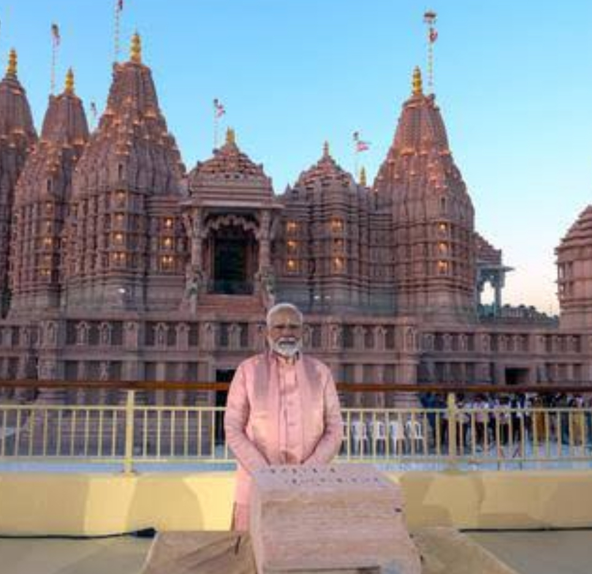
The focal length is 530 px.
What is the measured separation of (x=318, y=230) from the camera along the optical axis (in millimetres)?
34228

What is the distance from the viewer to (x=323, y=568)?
1.83 meters

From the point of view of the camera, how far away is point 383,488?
1.94m

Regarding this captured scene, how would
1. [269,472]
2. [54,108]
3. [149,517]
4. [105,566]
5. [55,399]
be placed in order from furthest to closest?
[54,108], [55,399], [149,517], [105,566], [269,472]

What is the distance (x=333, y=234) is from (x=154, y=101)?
15.3 m

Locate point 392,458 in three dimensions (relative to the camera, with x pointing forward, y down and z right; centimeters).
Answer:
(609, 198, 111)

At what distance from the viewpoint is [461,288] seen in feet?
113

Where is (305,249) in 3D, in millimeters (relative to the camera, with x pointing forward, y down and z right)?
(34175, -2373, 598)

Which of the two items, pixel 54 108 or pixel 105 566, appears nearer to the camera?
pixel 105 566

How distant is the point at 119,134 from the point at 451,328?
23.2 meters

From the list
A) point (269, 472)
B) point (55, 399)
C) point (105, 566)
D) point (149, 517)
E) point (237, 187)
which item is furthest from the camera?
point (237, 187)

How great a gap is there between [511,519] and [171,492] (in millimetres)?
3523

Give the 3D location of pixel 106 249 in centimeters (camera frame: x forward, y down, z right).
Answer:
(3178, -226, -1135)

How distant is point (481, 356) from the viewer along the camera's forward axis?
26.2m

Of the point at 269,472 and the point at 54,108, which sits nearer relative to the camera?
the point at 269,472

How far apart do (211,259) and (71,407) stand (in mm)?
27855

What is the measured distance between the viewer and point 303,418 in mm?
2896

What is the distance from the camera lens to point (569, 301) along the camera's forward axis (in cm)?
3302

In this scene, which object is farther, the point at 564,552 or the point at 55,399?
the point at 55,399

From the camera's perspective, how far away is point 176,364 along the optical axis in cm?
2138

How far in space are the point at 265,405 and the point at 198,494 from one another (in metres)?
2.90

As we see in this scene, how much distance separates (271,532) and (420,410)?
474cm

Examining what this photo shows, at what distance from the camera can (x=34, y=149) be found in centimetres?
3965
